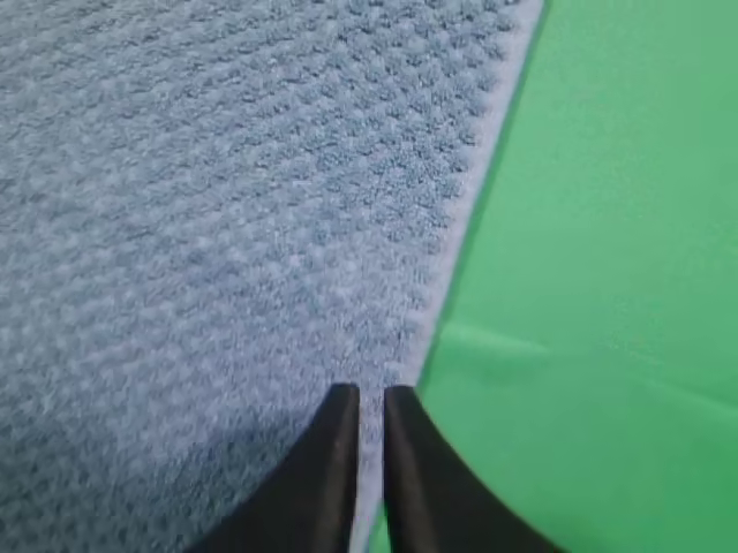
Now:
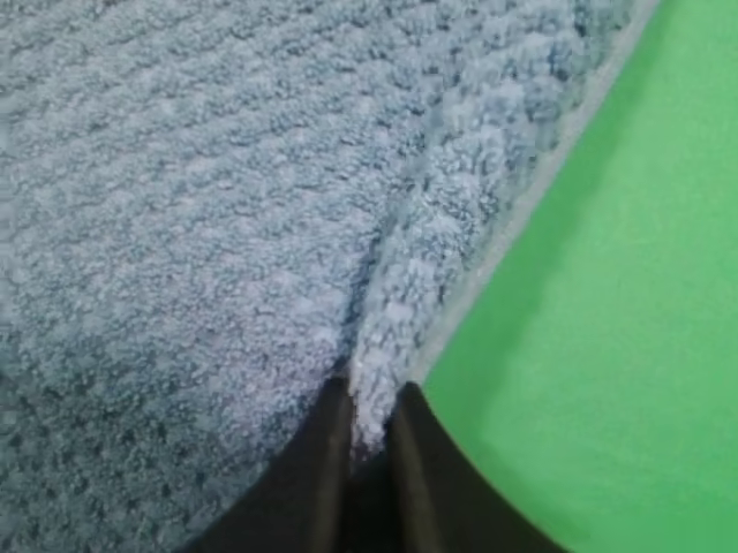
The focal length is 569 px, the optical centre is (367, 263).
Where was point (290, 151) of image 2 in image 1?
[279, 55]
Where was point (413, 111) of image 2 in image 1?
[361, 30]
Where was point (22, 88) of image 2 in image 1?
[99, 11]
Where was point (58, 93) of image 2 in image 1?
[123, 15]
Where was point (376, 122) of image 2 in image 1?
[337, 37]
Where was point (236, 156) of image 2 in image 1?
[244, 58]
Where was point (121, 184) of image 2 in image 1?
[166, 76]
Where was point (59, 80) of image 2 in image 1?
[124, 6]
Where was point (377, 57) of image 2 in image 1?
out of view
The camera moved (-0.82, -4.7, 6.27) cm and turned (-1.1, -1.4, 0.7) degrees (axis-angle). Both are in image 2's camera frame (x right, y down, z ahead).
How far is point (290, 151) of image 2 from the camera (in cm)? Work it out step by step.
Same point in image 1: (279, 55)
Lens distortion: small
Corrected for the turn = (279, 55) rotated by (1.1, 1.4, -0.7) degrees = (290, 44)
Parallax in y = 44 − 151 = -107 px
Pixels from centre = 44 − 263 = -219 px
Depth = (focal length × move down − pixels from centre × move ahead) ÷ parallax = (569 × (-4.7) − (-219) × 6.27) ÷ (-107) = (-2674.3 − (-1373.13)) ÷ (-107) = -1301.17 ÷ (-107) = 12.2 cm
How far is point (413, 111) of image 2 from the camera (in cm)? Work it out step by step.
Same point in image 1: (361, 30)
Lens distortion: small
Corrected for the turn = (361, 30) rotated by (1.1, 1.4, -0.7) degrees = (372, 17)
Parallax in y = 17 − 111 = -94 px
Pixels from centre = 17 − 263 = -246 px
Depth = (focal length × move down − pixels from centre × move ahead) ÷ parallax = (569 × (-4.7) − (-246) × 6.27) ÷ (-94) = (-2674.3 − (-1542.42)) ÷ (-94) = -1131.88 ÷ (-94) = 12.0 cm
